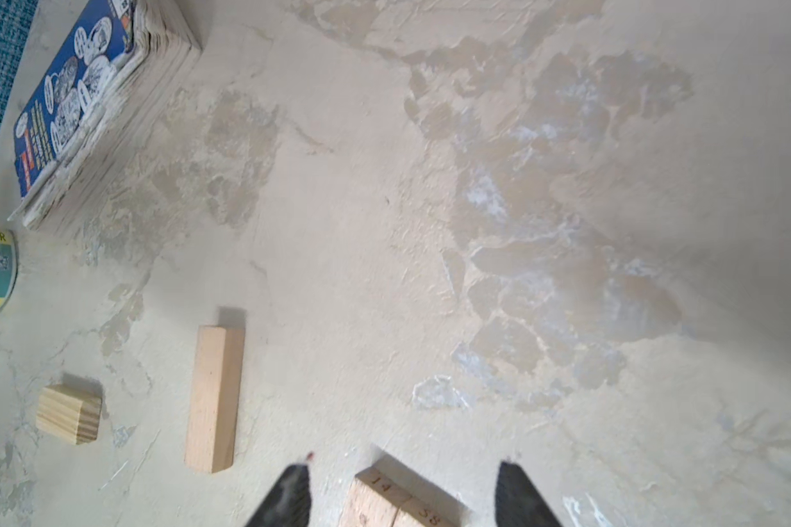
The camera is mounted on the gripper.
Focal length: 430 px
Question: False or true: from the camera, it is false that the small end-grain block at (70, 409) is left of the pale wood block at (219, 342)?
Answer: False.

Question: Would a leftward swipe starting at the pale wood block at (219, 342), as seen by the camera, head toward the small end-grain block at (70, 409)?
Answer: Yes.

